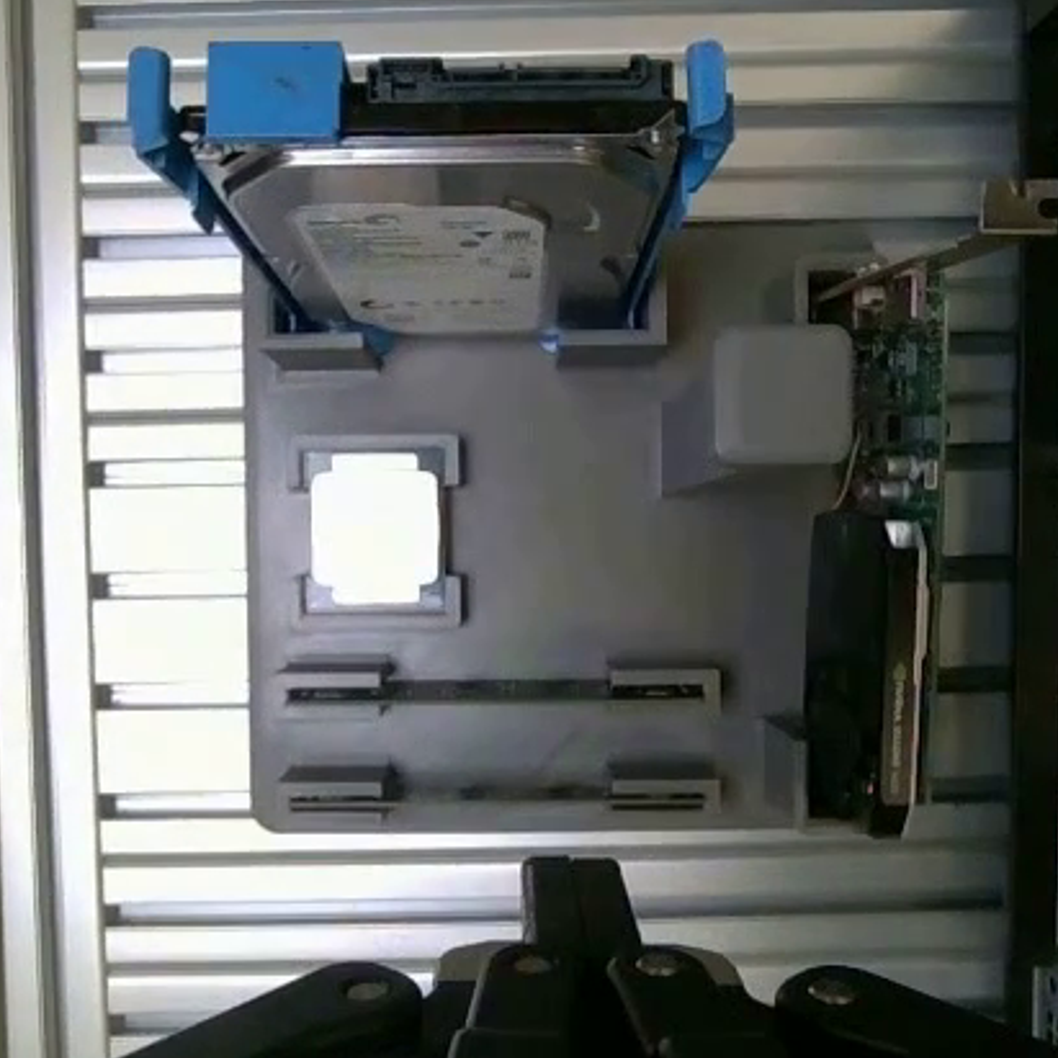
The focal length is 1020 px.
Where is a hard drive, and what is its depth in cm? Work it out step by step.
Location: (413, 194)
Opposite edges: (183, 191), (690, 193)
Size in the image = √((690 − 183)² + (193 − 191)²) = 507 px
Actual size ≈ 11.0 cm
Depth = focal length × actual size / size in the image = 1020 × 11.0 / 507 = 22.1 cm
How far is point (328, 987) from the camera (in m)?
0.10
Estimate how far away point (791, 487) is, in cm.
34.7
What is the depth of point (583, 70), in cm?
19.9
